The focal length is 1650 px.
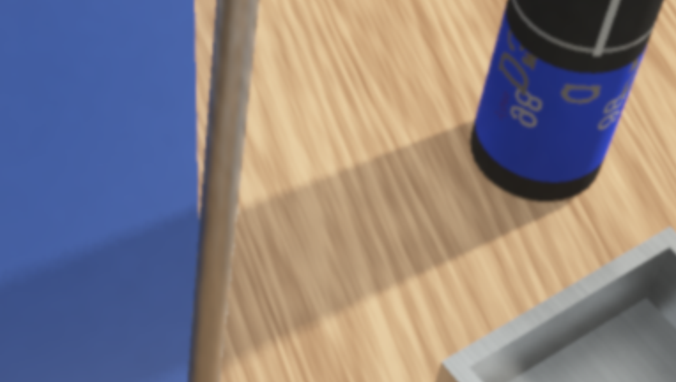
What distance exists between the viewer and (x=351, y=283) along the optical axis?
617mm

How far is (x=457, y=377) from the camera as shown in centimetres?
55.5

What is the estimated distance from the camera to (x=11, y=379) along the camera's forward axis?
0.562 metres

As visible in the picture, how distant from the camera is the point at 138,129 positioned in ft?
2.088

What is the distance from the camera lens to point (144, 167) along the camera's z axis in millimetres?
626

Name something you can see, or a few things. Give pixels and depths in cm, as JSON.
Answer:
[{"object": "can", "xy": [576, 29], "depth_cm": 57.0}]

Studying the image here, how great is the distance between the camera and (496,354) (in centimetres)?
56.6

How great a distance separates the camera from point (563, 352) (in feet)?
1.985

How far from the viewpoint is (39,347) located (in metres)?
0.571
